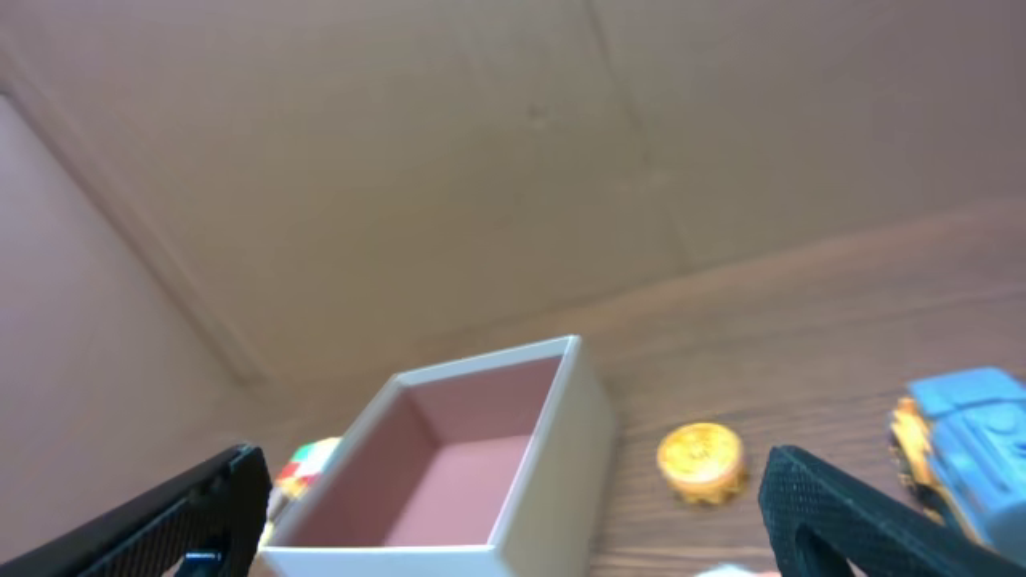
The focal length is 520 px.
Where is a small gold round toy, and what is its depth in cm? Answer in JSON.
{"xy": [699, 455], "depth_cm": 33.7}
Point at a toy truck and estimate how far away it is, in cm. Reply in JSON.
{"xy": [959, 415], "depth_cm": 23.1}
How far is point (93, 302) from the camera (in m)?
0.881
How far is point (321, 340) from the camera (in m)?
0.888
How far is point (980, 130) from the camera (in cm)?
46.3
